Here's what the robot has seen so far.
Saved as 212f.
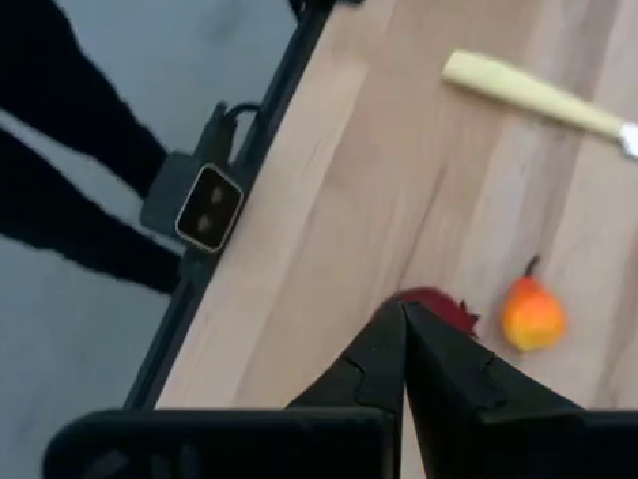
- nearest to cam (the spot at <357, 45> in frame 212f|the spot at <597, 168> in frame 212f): The spot at <597, 168> in frame 212f.
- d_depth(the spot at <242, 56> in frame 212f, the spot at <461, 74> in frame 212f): 35 in.
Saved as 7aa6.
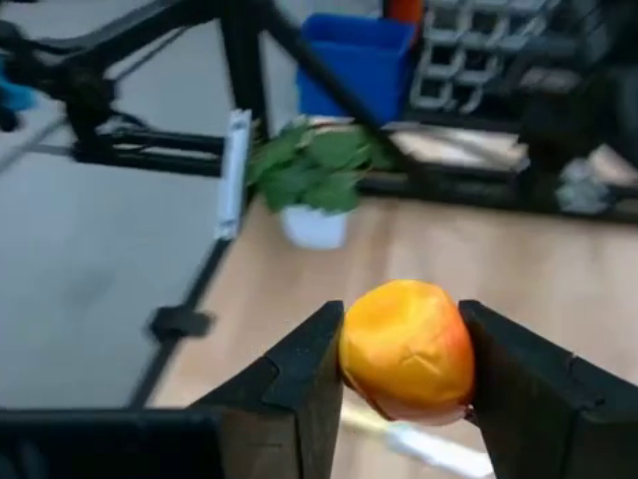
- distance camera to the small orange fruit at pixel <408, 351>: 3 in.
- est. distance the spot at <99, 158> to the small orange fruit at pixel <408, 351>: 26 in.
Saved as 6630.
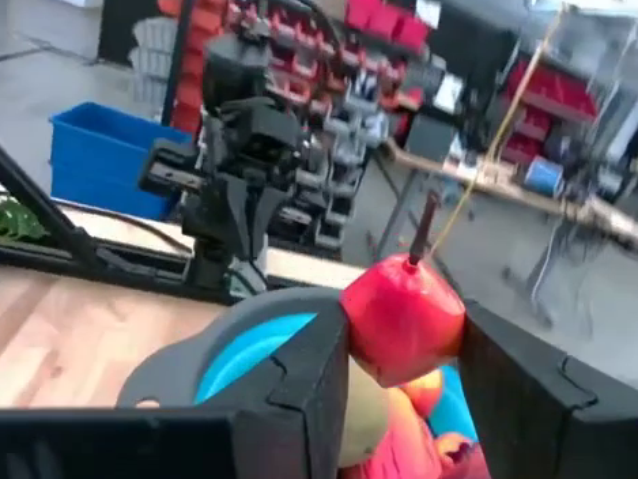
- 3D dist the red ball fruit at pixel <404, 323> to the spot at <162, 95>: 105 in.
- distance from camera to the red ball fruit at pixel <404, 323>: 4 in.
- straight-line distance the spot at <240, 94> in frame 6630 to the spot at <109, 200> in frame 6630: 74 in.
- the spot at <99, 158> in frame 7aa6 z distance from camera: 25 in.
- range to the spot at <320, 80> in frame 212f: 12 in.
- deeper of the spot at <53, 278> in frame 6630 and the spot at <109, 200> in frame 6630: The spot at <109, 200> in frame 6630.
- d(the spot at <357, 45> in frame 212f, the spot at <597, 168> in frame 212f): 7 in.
